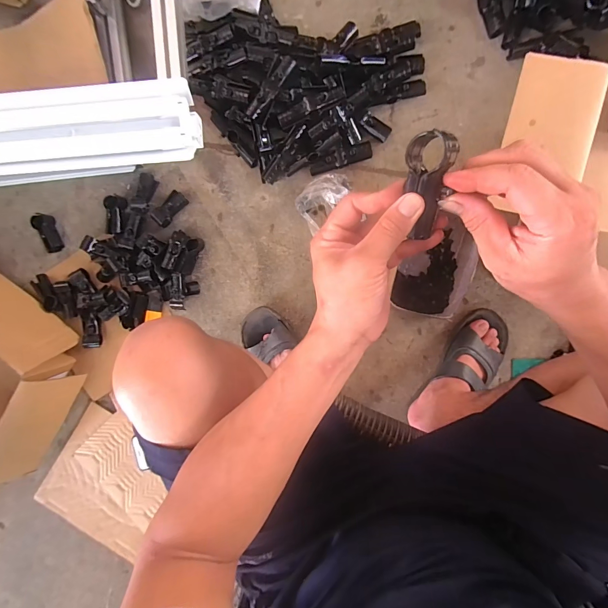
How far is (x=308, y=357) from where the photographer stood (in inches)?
11.55

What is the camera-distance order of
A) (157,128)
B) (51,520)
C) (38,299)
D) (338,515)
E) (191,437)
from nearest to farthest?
(191,437), (338,515), (157,128), (38,299), (51,520)

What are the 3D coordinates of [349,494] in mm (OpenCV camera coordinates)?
(56, 234, 432)

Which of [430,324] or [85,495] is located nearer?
[430,324]

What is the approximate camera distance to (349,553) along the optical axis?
0.376 m

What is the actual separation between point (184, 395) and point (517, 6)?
0.912m

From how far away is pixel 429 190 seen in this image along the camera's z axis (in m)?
0.266

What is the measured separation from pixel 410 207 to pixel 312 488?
0.358 m

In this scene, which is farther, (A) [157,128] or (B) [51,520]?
(B) [51,520]

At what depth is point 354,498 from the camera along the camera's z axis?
42.7 cm

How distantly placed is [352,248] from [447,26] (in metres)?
0.717

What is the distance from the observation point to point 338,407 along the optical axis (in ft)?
1.779

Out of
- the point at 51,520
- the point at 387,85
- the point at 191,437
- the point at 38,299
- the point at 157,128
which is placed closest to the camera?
the point at 191,437

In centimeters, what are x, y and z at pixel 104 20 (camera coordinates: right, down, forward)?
(-41.1, -58.4, 68.8)

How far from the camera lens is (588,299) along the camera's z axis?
0.259m

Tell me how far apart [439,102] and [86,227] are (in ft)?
2.633

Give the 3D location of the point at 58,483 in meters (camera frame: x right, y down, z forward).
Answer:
(-0.578, 0.420, 0.822)

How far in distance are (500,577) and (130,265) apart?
764mm

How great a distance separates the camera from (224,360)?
37.3 cm

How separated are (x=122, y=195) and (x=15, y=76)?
375 mm

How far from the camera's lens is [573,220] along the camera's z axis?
21.6cm

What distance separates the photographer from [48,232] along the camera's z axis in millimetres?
745

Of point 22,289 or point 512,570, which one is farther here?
point 22,289
